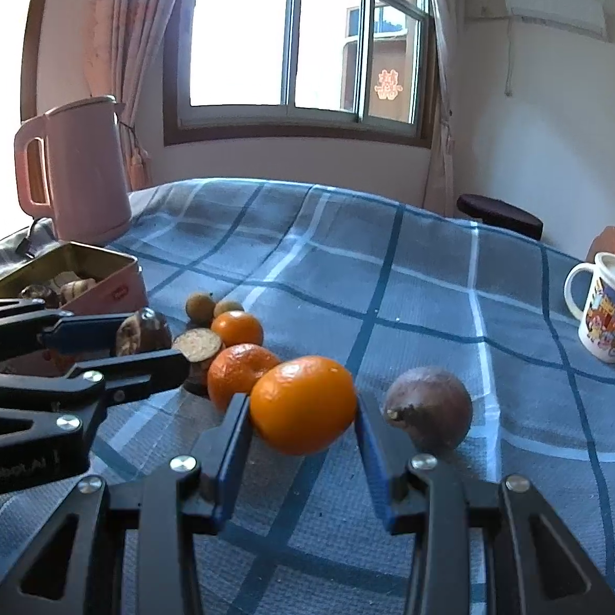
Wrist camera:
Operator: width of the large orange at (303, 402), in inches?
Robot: The large orange at (303, 402) is roughly 1.4 in across.
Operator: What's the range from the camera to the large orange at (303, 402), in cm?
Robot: In this image, the depth of the large orange at (303, 402) is roughly 10.0 cm.
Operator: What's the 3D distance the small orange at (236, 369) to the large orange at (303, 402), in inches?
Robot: The large orange at (303, 402) lies at a distance from the small orange at (236, 369) of about 3.0 in.
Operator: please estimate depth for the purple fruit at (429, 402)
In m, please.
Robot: The depth of the purple fruit at (429, 402) is 0.141 m.
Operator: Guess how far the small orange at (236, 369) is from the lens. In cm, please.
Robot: Measured from the camera, the small orange at (236, 369) is 16.7 cm away.
